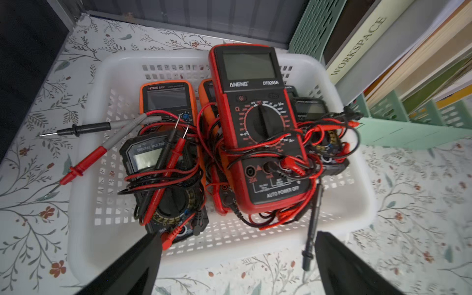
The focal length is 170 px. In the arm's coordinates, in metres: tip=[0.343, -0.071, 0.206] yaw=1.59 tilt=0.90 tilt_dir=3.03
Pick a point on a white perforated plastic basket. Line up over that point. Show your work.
White perforated plastic basket: pixel (105, 230)
Going straight down, the gripper lands at: (219, 233)
Error right in the picture ≈ -0.125 m
Error up in the picture ≈ 0.003 m
Picture right, in the arm's axes = (cos(yaw), sin(yaw)) = (cos(1.59), sin(1.59)) = (-0.019, 1.000)
Picture up, in the arm's axes = (-sin(yaw), cos(yaw)) = (-1.000, -0.019)
Move = error right × picture right + error up × picture up = -0.125 × (-0.019, 1.000) + 0.003 × (-1.000, -0.019) = (-0.001, -0.125) m
Goal = tip + move = (0.343, -0.071) + (-0.001, -0.125) = (0.342, -0.196) m
Length of the move = √((-0.001)² + (-0.125)²) = 0.125 m
Lined up already (within 0.02 m)? 0.125 ≥ 0.02, so no
